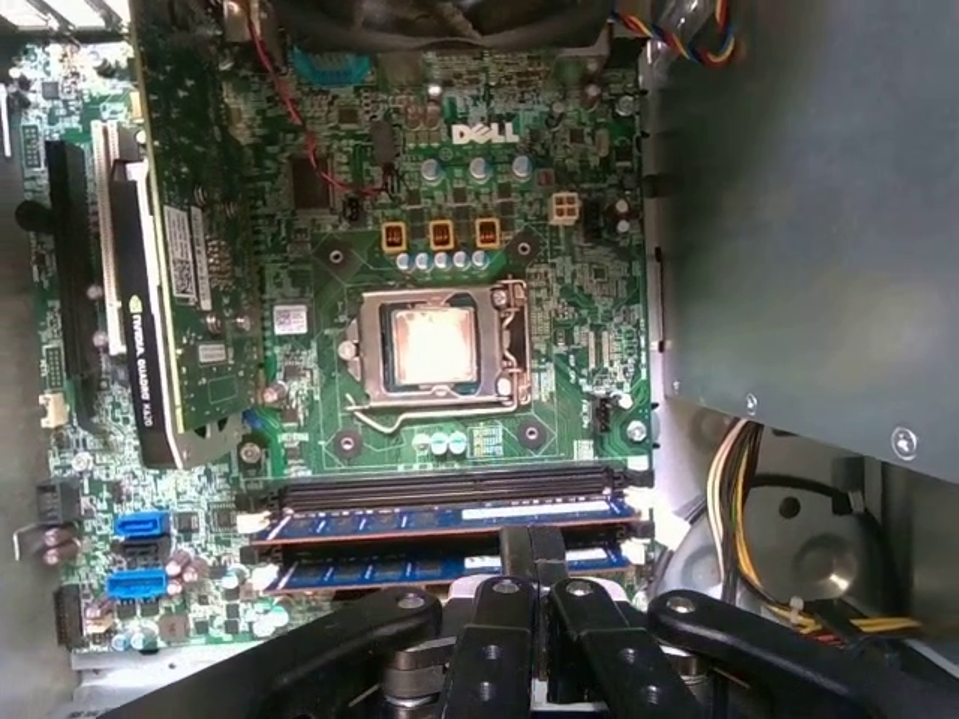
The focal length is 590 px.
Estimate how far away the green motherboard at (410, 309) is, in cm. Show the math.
Actual span ≈ 24.3 cm
Edges: (39, 335), (645, 293)
Apparent span = √((645 − 39)² + (335 − 293)²) = 607 px
Depth = focal length × actual span / apparent span = 590 × 24.3 / 607 = 23.6 cm
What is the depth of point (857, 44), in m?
0.124
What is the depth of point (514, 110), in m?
0.235
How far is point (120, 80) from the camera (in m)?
0.228
